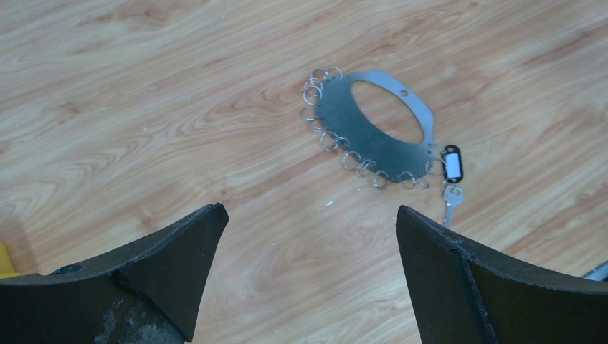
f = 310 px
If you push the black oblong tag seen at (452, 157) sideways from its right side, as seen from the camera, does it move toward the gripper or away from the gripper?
toward the gripper

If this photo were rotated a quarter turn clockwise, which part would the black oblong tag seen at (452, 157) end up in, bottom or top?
bottom

